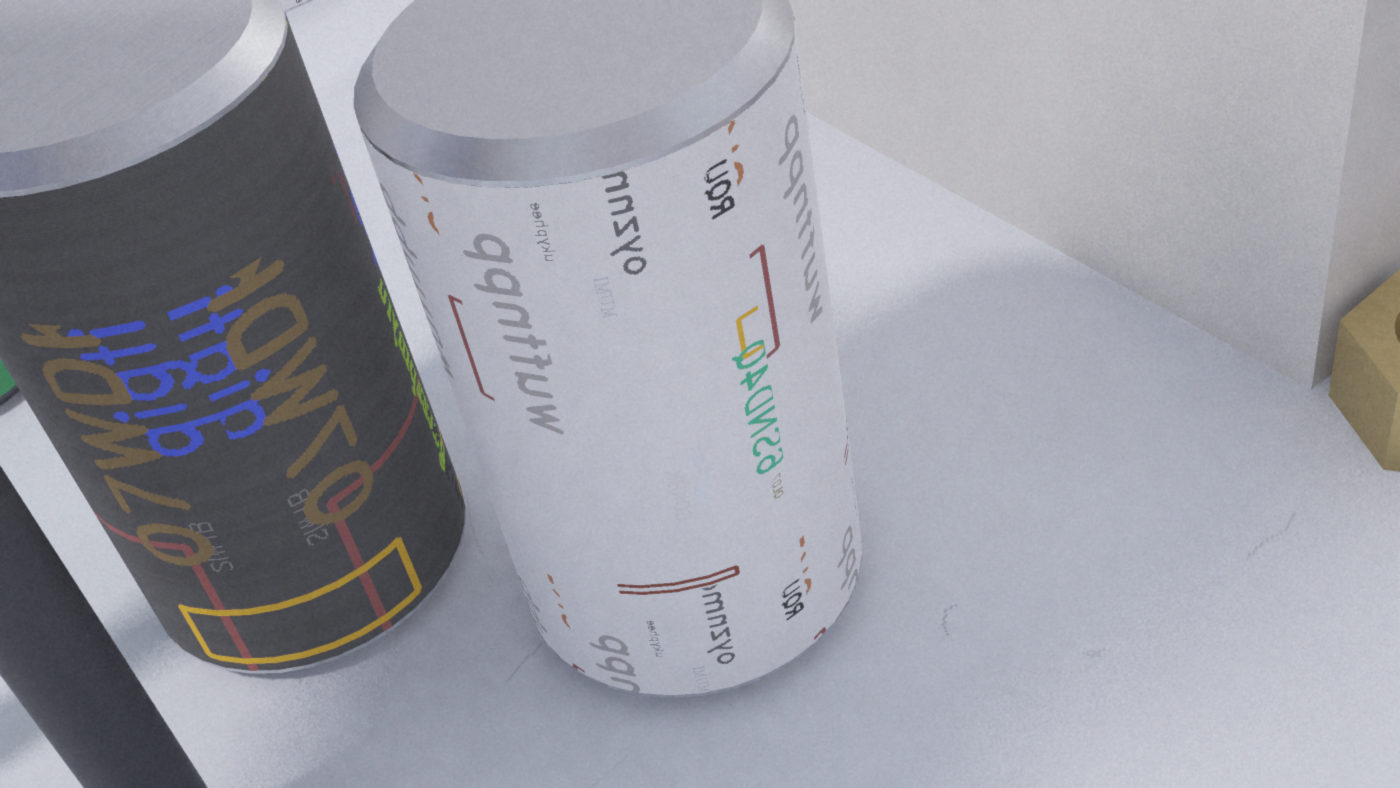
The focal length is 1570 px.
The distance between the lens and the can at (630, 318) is 22.4 cm.
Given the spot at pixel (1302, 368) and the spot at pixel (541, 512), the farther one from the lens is the spot at pixel (1302, 368).
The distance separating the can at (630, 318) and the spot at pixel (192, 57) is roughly 8.0 cm.
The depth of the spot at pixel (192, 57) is 24.0 cm.
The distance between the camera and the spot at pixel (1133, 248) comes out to 34.4 cm.
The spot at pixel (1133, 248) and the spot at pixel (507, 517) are 15.7 cm apart.
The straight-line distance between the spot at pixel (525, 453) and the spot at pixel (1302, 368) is 16.7 cm.
